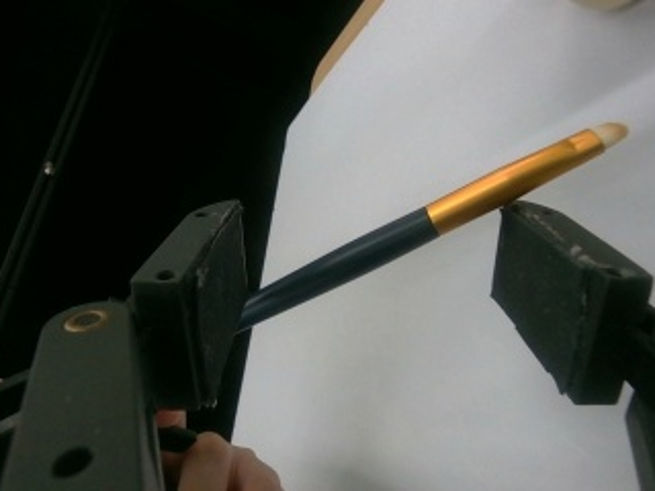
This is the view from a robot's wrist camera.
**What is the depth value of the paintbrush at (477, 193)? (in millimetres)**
93 mm.

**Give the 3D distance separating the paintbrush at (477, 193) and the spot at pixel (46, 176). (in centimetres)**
118.0 cm.

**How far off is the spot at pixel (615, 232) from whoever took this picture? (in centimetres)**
14.9 cm.

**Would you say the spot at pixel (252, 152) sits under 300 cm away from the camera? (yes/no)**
Yes.

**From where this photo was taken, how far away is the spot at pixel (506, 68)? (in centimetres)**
22.4 cm.

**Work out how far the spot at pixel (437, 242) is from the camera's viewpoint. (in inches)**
9.5 in.

